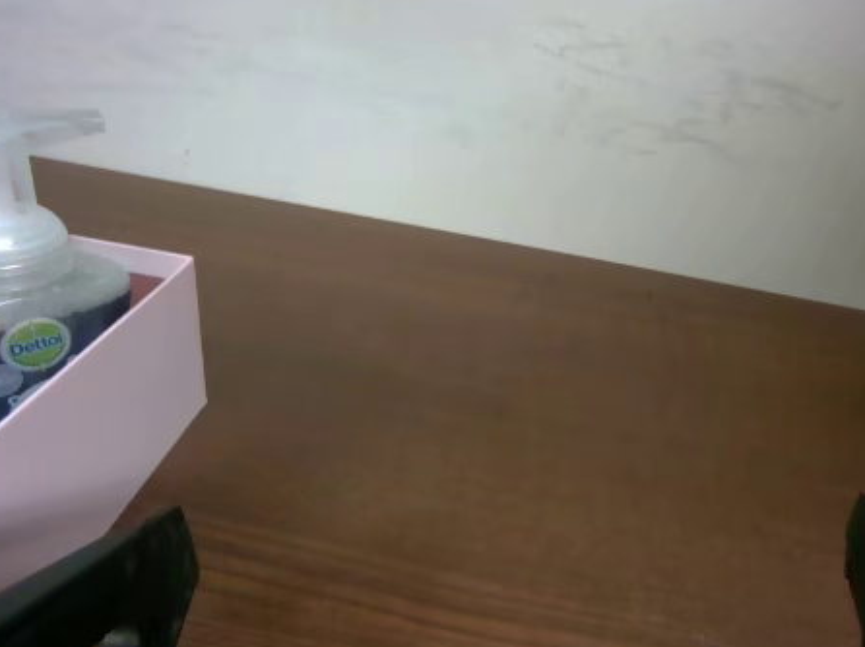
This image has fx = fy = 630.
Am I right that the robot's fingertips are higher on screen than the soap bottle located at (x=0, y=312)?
no

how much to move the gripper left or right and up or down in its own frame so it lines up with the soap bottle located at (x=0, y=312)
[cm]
18.9 left; 2.8 down

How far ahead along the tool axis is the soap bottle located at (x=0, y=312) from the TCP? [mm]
142

